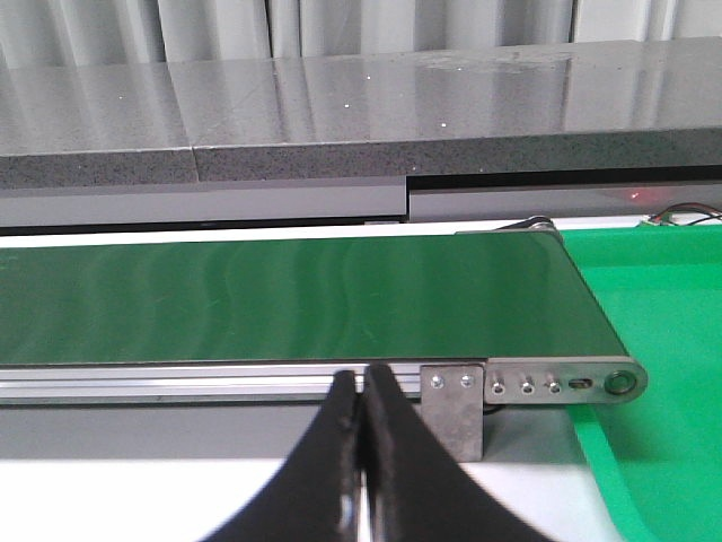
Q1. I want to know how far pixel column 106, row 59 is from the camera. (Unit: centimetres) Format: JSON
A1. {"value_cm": 119}

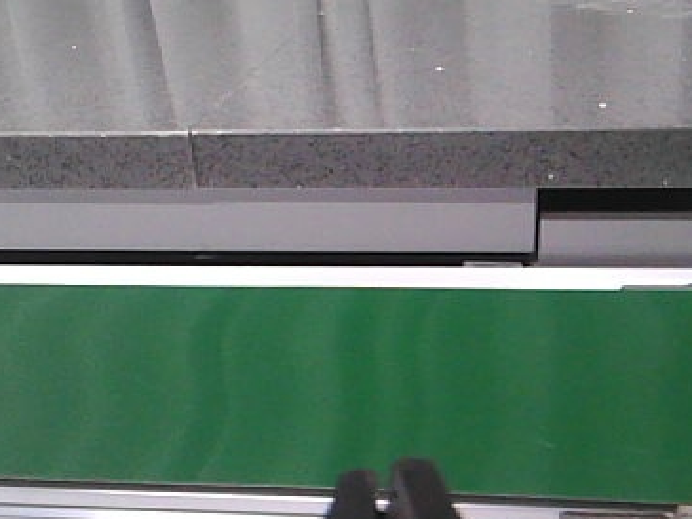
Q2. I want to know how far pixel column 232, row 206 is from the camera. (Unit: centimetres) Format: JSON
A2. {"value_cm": 64}

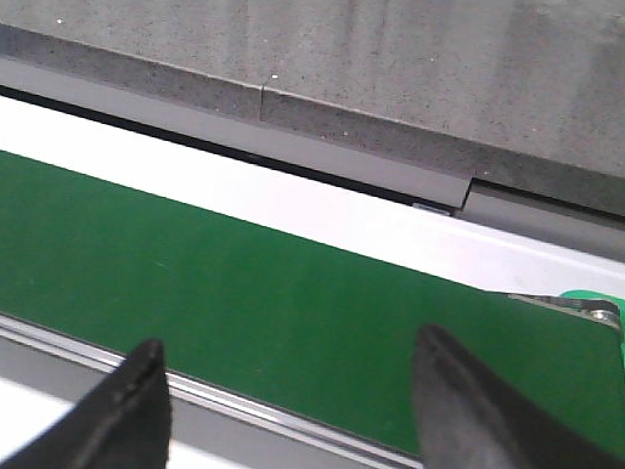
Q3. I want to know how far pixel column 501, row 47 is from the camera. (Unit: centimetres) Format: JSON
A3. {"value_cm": 75}

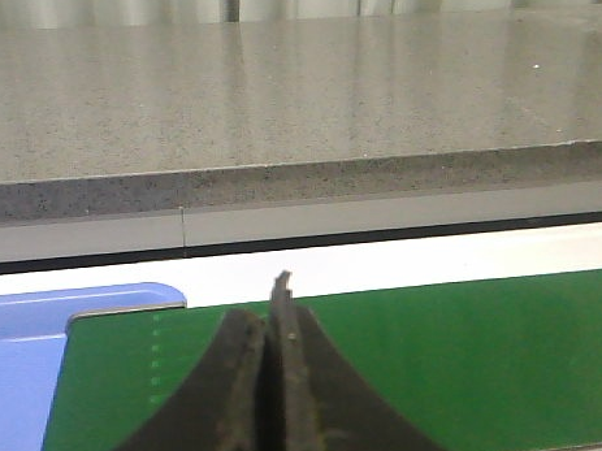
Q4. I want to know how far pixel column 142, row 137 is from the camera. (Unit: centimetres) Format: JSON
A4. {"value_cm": 64}

